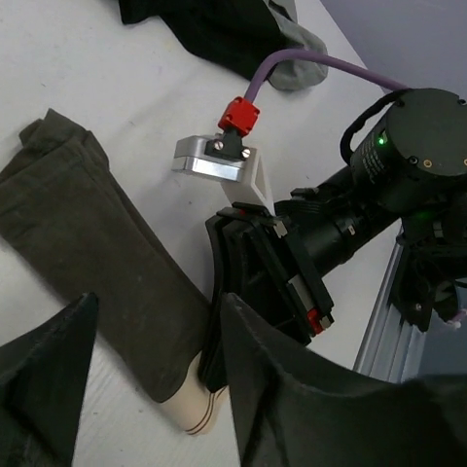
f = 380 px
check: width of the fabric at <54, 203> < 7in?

yes

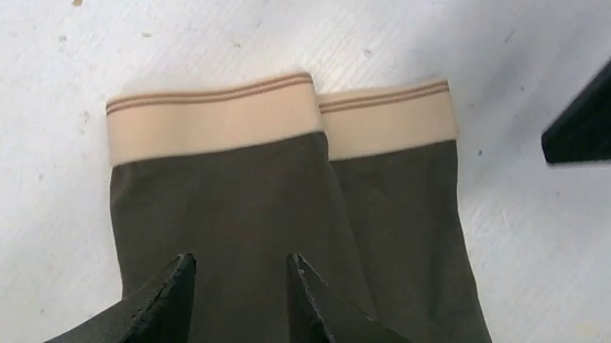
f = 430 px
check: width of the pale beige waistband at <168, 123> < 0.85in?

no

